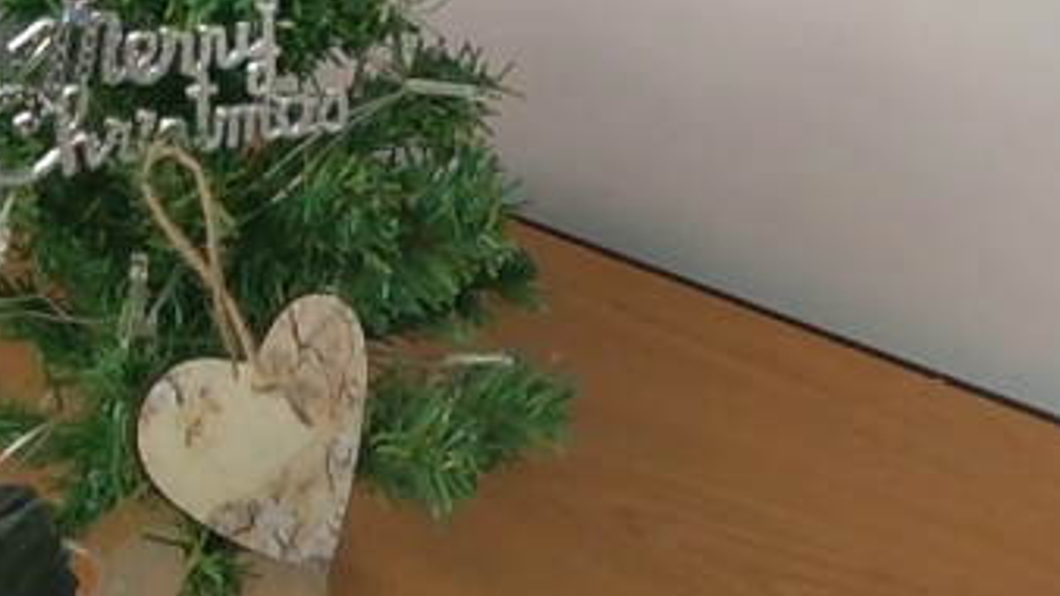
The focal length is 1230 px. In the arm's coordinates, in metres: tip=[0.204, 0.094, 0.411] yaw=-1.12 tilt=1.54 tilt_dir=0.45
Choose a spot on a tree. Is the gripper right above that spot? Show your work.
Tree: at (384, 211)
Spot straight below the gripper: below the picture
Offset right in the picture ≈ -0.071 m
Offset up in the picture ≈ 0.238 m
Picture right, in the arm's axes = (cos(yaw), sin(yaw)) = (cos(-1.12), sin(-1.12)) = (0.436, -0.900)
Picture up, in the arm's axes = (-sin(yaw), cos(yaw)) = (0.900, 0.436)
Move = offset right * picture right + offset up * picture up = -0.071 * (0.436, -0.900) + 0.238 * (0.900, 0.436) = (0.183, 0.168) m
New position = tip + move = (0.204, 0.094) + (0.183, 0.168) = (0.387, 0.262) m
Distance to move = sqrt(0.183^2 + 0.168^2) = 0.248 m
Lined up (within 0.02 m)? 0.248 >= 0.02, so no
